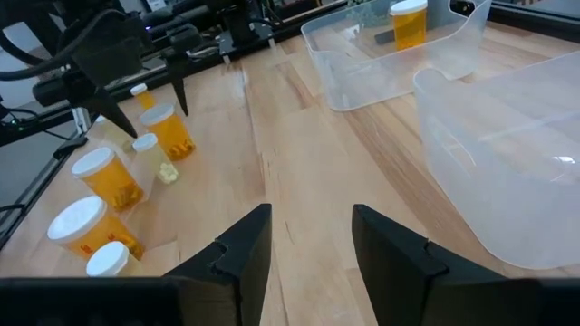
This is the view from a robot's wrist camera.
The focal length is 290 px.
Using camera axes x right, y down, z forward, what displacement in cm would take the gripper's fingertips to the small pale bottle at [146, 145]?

(-16.5, -4.0, 21.1)

